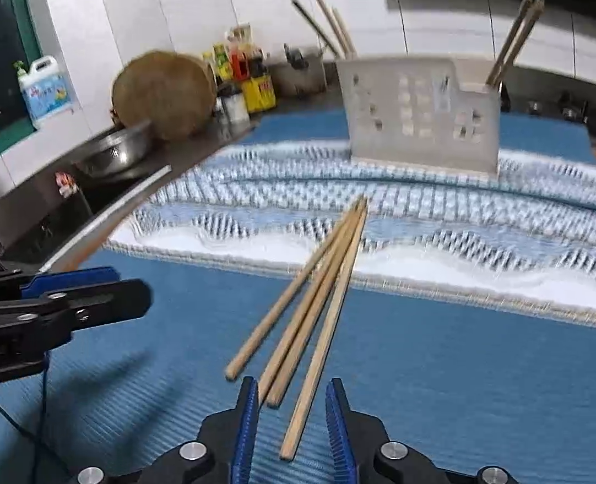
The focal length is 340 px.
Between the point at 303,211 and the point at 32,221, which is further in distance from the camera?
the point at 32,221

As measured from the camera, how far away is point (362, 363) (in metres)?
0.19

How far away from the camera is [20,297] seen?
0.13 metres

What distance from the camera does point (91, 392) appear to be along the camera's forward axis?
0.650 feet

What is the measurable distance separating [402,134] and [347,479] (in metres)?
0.38

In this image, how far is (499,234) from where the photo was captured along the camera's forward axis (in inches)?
10.29

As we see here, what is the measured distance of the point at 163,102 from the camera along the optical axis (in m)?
0.91

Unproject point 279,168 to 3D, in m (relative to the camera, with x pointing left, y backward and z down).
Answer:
(0.025, -0.467, -0.103)

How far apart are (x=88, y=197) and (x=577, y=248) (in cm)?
104.7

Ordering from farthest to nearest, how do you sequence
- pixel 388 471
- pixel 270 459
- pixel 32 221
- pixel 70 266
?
1. pixel 32 221
2. pixel 70 266
3. pixel 270 459
4. pixel 388 471

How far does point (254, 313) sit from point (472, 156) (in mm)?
297

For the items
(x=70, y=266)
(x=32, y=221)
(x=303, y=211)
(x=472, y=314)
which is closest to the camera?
(x=472, y=314)

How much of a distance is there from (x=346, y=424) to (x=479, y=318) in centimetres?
15.1

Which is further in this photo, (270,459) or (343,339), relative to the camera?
(343,339)

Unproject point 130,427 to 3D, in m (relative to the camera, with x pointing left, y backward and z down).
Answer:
(0.106, -0.170, 0.112)

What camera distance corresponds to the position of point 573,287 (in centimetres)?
19.4

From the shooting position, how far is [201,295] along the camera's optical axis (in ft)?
0.89

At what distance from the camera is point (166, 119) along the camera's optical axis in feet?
3.10

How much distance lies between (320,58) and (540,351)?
1196 mm

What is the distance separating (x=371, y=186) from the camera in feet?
1.23

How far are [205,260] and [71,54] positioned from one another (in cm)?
106.5

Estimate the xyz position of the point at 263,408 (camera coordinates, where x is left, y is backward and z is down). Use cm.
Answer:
(1.9, -17.1, 9.2)

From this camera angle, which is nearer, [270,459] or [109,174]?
[270,459]
